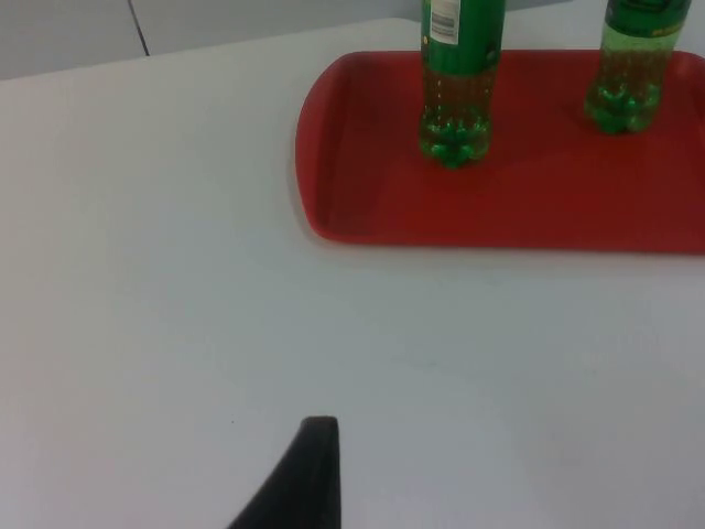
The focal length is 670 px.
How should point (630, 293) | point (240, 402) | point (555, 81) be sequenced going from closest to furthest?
point (240, 402), point (630, 293), point (555, 81)

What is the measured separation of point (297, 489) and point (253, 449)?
349 mm

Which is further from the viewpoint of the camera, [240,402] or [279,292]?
[279,292]

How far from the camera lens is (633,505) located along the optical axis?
0.39 meters

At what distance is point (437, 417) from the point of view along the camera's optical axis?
432mm

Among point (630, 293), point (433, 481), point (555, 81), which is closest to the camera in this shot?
point (433, 481)

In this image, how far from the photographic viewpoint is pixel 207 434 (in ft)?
1.42

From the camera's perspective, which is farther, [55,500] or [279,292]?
[279,292]

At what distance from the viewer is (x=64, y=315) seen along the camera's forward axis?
1.638 ft

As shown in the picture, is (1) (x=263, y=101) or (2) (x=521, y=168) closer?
(2) (x=521, y=168)

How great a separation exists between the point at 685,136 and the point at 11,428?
0.57m

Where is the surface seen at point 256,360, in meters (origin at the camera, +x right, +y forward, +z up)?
(-0.070, 0.466, -0.058)

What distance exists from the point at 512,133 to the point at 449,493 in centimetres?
33.5

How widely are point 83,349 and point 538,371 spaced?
12.38 inches

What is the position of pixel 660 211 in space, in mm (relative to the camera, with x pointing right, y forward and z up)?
(237, 533, 51)

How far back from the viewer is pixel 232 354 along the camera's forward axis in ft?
1.54

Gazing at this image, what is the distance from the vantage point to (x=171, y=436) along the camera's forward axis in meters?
0.43

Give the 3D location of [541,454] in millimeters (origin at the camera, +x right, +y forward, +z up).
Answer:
(112, 413, -108)

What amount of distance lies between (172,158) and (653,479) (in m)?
0.46

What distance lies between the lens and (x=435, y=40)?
49.0 centimetres

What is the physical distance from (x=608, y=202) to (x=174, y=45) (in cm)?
46.8

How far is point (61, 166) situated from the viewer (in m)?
0.61

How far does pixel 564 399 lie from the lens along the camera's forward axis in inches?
17.19
